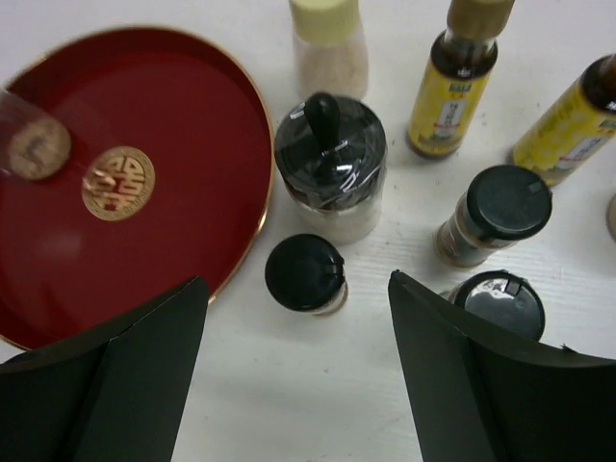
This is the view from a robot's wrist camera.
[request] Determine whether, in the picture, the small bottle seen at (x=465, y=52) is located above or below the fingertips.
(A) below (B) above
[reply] B
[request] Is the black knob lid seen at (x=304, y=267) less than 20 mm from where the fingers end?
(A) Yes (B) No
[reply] B
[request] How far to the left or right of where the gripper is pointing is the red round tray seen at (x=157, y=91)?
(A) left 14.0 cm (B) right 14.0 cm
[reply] A
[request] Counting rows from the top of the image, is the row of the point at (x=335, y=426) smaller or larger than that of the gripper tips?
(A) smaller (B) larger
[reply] B
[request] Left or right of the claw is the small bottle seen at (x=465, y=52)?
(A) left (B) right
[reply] B
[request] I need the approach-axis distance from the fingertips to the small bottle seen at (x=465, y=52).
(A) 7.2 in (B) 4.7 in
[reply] B
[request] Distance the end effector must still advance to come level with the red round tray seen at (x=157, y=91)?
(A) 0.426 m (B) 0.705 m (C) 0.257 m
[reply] C
